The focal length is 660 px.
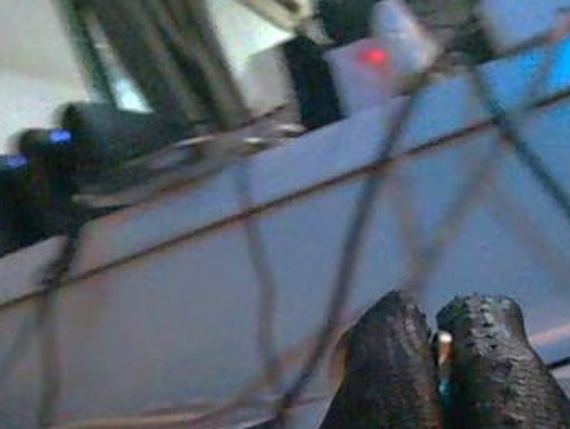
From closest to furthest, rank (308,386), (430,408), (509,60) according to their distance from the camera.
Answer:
(430,408) < (509,60) < (308,386)

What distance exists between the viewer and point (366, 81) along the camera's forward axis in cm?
53.0

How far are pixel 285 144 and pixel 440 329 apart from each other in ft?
1.355

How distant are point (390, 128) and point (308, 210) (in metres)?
0.088

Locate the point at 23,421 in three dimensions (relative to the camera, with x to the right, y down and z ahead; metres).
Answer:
(-0.240, 0.193, 0.620)

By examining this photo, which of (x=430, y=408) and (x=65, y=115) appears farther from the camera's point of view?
(x=65, y=115)

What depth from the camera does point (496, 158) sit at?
444 mm

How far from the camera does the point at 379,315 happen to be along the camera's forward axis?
0.284 ft

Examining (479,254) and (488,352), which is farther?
(479,254)

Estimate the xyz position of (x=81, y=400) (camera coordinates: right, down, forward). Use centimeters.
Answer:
(-18.0, 16.7, 59.3)

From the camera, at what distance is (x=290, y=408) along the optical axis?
516 mm

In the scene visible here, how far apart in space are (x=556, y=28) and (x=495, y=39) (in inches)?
1.62

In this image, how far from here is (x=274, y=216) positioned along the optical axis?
0.508 metres

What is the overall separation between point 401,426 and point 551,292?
0.427m

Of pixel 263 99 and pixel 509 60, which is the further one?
pixel 263 99

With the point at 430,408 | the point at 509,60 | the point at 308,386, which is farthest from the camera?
the point at 308,386

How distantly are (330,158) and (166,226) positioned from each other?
0.484 feet

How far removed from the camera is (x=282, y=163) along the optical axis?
1.637 feet

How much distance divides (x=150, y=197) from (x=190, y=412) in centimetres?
18.3

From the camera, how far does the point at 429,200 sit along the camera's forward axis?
0.466 m

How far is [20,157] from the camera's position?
66.6 centimetres

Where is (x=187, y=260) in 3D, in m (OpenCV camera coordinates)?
(-0.078, 0.039, 0.539)

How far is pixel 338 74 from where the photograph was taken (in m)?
0.544
